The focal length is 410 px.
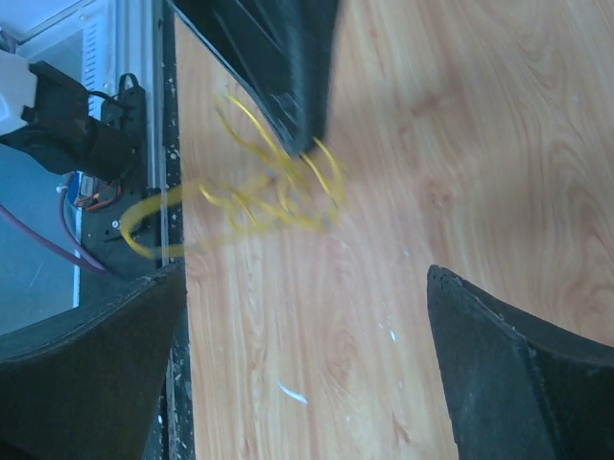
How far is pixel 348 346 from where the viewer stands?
35.7 centimetres

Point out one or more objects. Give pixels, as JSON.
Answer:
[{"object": "cables", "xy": [270, 196]}]

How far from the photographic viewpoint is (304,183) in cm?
41.1

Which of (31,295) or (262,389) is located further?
(31,295)

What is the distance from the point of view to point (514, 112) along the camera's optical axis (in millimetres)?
340

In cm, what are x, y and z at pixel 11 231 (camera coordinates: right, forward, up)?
(-41.9, 58.9, -0.2)

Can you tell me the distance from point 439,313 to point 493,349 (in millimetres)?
39

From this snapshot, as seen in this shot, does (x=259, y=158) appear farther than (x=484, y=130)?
Yes

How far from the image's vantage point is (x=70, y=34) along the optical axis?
0.64 m

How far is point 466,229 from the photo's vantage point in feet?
1.10

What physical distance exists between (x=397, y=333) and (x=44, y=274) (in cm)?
45.8

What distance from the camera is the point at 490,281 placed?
32.1 cm

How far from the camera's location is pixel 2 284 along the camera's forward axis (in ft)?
1.87

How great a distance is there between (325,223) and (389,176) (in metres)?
0.07

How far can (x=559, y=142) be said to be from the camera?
32.0 centimetres

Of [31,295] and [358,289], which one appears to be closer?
[358,289]

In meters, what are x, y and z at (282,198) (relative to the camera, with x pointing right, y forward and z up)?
(-0.024, 0.418, 0.032)

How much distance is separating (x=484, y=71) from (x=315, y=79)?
0.28 metres
